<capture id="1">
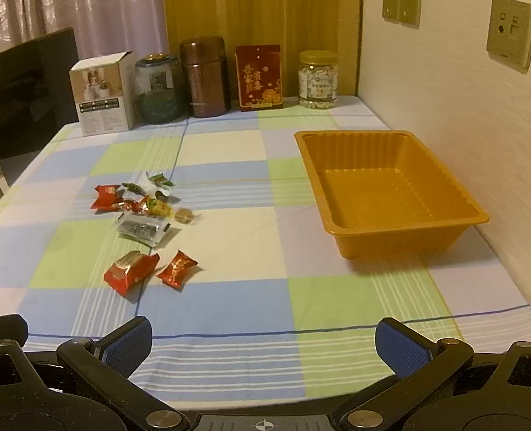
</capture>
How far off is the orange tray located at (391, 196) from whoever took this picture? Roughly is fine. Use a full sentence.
The orange tray located at (391, 196) has a depth from the camera of 522 millimetres.
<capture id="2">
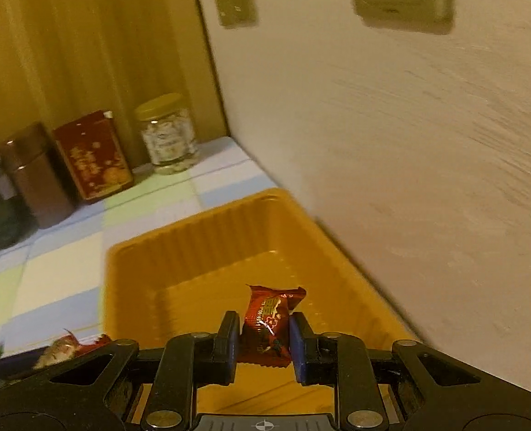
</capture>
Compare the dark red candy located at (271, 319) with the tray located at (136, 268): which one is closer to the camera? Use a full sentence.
When the dark red candy located at (271, 319) and the tray located at (136, 268) are compared by distance to the camera, the closer is the dark red candy.
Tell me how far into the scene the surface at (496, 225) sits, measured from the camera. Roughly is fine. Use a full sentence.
The range from the camera to the surface at (496, 225) is 162 millimetres.
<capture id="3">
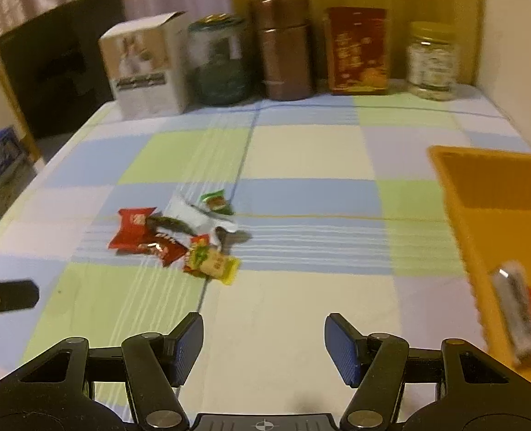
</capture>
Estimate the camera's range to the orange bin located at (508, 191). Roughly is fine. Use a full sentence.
The z-distance from the camera to the orange bin located at (508, 191) is 323 millimetres.
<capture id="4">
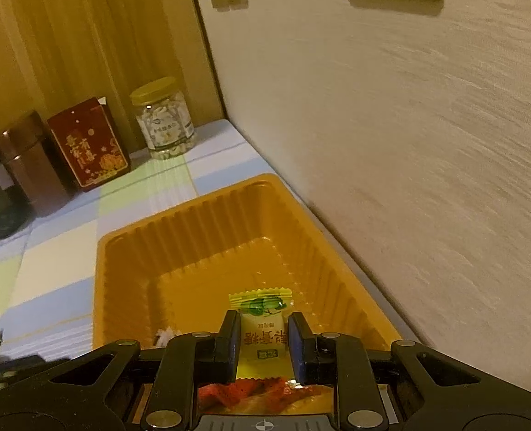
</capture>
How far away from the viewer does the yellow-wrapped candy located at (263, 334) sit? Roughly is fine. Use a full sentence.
The photo places the yellow-wrapped candy located at (263, 334) at a depth of 133 millimetres.
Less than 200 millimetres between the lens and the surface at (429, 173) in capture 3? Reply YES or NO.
NO
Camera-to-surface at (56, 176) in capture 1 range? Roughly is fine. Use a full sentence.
Along the camera's viewing axis, the surface at (56, 176) in capture 1 is 630 millimetres out.
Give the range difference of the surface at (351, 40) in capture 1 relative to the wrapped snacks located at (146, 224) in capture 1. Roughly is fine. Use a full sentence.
Taking the wrapped snacks located at (146, 224) in capture 1 as the reference, the surface at (351, 40) in capture 1 is farther away by 373 millimetres.
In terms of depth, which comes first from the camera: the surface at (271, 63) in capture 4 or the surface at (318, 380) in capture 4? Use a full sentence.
Between the surface at (271, 63) in capture 4 and the surface at (318, 380) in capture 4, the one that comes first in depth is the surface at (318, 380) in capture 4.
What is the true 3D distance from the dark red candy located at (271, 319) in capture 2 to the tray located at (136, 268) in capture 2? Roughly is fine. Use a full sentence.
From the dark red candy located at (271, 319) in capture 2 to the tray located at (136, 268) in capture 2 it is 275 millimetres.
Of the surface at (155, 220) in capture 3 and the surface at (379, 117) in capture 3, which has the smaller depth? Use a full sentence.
Looking at the surface at (155, 220) in capture 3 and the surface at (379, 117) in capture 3, what sits nearer the lens is the surface at (155, 220) in capture 3.
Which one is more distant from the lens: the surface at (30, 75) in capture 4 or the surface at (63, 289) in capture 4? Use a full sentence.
Given the surface at (30, 75) in capture 4 and the surface at (63, 289) in capture 4, the farther one from the lens is the surface at (30, 75) in capture 4.
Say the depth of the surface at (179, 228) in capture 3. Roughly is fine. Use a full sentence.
As far as I can tell, the surface at (179, 228) in capture 3 is 372 millimetres from the camera.
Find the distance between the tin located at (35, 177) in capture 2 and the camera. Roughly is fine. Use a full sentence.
The distance from the camera to the tin located at (35, 177) in capture 2 comes out to 545 millimetres.
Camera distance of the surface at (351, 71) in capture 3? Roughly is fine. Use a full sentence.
The distance between the lens and the surface at (351, 71) in capture 3 is 566 millimetres.
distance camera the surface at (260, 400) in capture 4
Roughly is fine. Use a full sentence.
The surface at (260, 400) in capture 4 appears at a camera distance of 227 millimetres.
